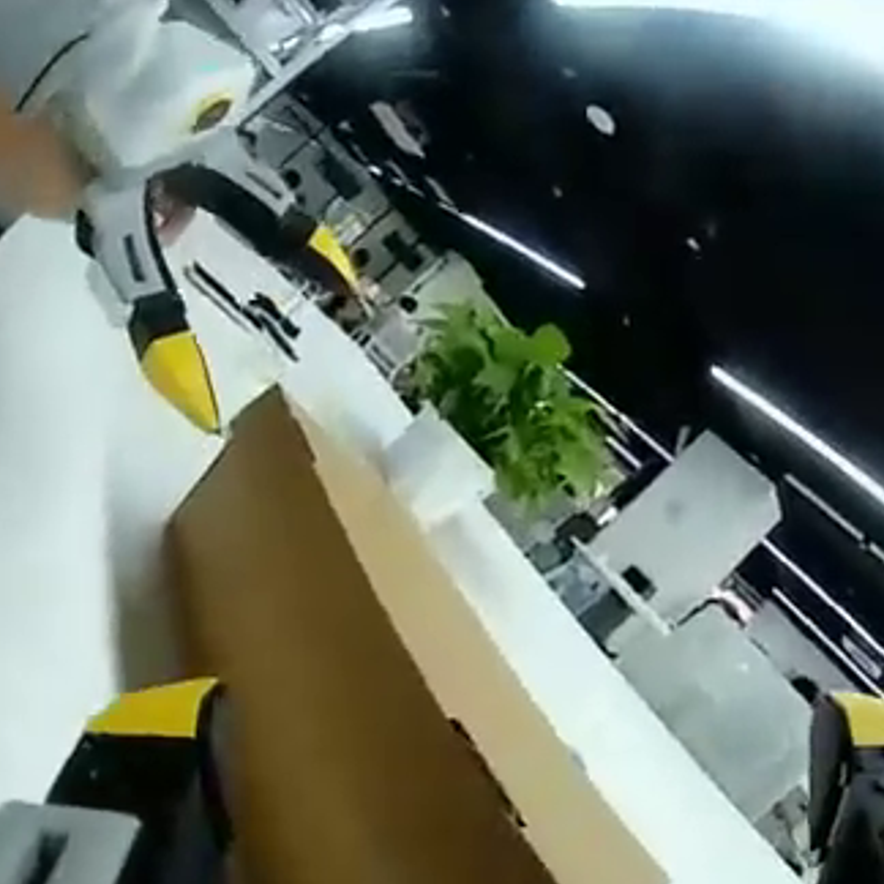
From the plant at pixel [497, 383] to the box at pixel [432, 852] it is 66cm.
For the plant, the width is 19cm.
Physically, the plant is about 35cm in length.
In camera coordinates, the box at pixel [432, 852] has a depth of 14cm.
